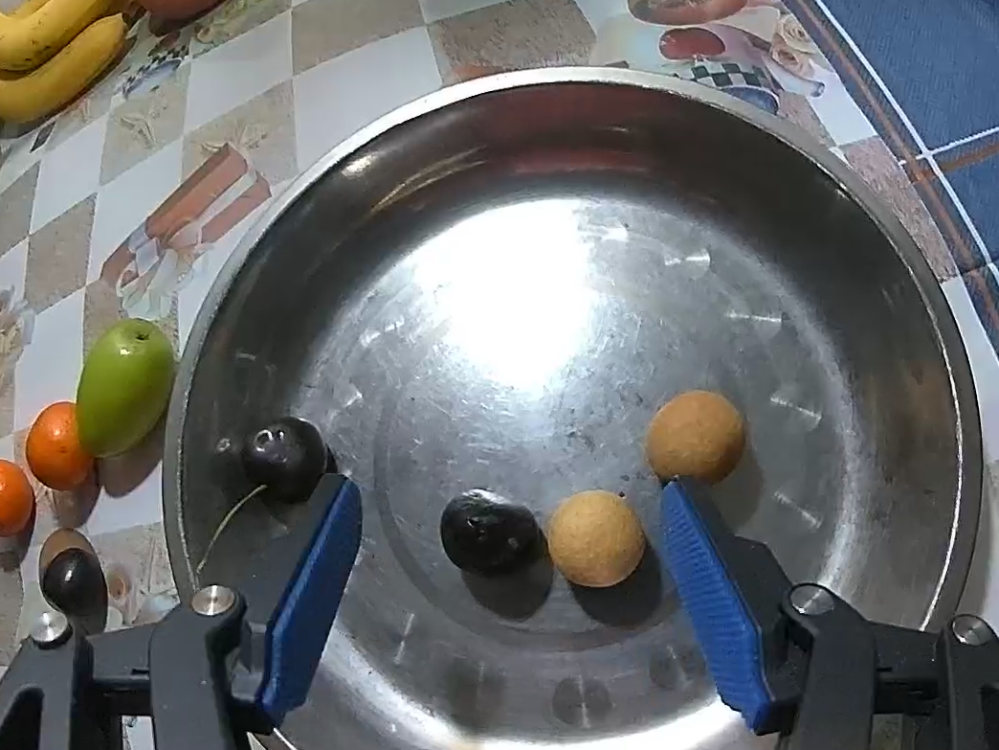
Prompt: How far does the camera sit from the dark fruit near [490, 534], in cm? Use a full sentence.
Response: Measured from the camera, the dark fruit near [490, 534] is 14.8 centimeters away.

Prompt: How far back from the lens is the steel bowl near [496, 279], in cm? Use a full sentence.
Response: Relative to the camera, the steel bowl near [496, 279] sits at a depth of 19.4 centimeters.

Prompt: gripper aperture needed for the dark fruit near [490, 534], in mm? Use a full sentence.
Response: The real width of the dark fruit near [490, 534] is roughly 27 millimeters.

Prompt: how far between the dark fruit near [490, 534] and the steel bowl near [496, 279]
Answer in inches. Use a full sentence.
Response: The Euclidean distance from the dark fruit near [490, 534] to the steel bowl near [496, 279] measures 3.3 inches.

